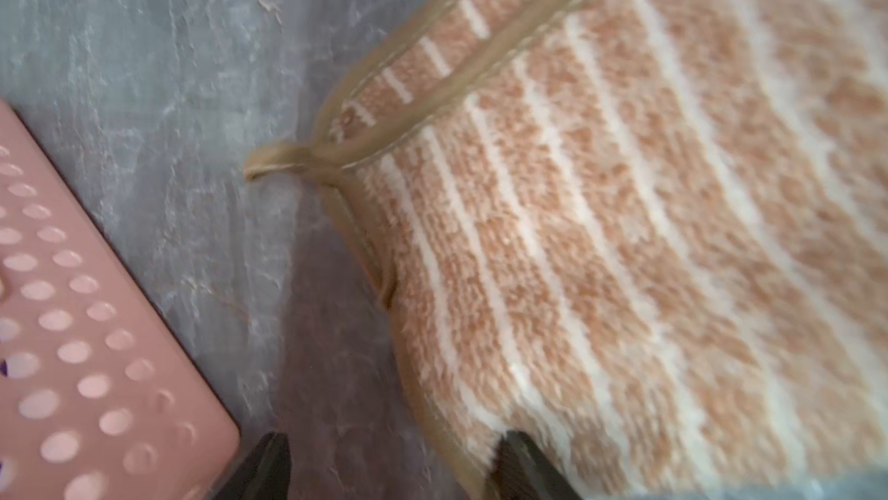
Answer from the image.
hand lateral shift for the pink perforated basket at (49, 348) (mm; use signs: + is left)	116
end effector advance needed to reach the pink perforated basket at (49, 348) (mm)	30
